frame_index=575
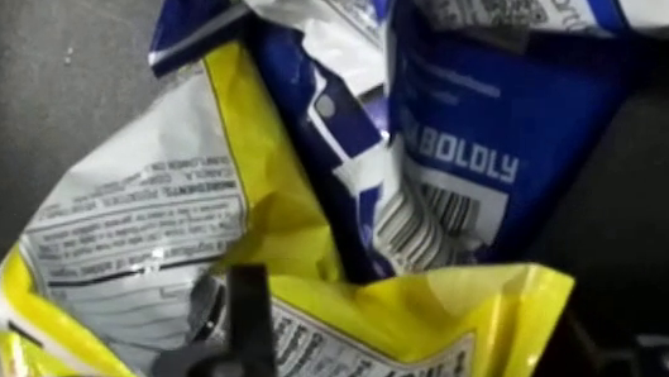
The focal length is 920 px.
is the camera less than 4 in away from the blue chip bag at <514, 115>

no

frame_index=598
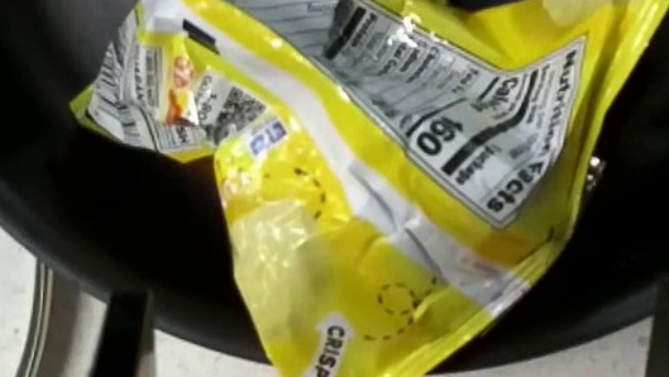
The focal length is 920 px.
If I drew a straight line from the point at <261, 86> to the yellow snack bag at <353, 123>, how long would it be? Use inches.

1 in

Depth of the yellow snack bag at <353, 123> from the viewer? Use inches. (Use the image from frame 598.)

8 in

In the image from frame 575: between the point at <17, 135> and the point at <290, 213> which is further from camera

the point at <17, 135>

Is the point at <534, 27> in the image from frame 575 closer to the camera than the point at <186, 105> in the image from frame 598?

yes

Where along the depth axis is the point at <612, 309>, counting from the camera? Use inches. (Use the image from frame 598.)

9 in

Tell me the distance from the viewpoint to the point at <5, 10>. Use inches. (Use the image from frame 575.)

9 in

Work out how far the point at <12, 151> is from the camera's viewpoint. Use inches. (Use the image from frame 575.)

10 in

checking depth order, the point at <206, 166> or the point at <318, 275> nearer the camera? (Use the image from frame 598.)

the point at <318, 275>

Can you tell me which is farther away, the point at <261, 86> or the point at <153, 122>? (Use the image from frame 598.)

the point at <153, 122>

